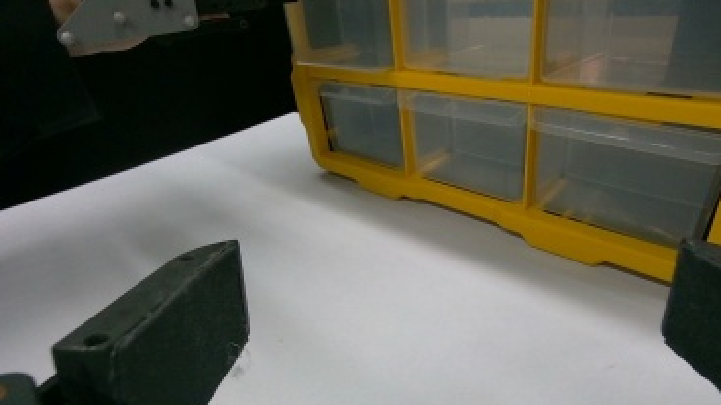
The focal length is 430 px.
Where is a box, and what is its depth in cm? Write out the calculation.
Location: (631, 173)
Endpoints: (539, 166), (720, 192)
Size in pixels = √((720 − 539)² + (192 − 166)²) = 183 px
Actual size ≈ 11.0 cm
Distance = focal length × actual size / size in pixels = 430 × 11.0 / 183 = 25.8 cm
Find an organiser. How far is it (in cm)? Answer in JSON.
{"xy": [564, 113], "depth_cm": 27.2}
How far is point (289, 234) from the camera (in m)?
0.375
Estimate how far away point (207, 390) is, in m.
0.076
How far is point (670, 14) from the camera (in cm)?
21.9
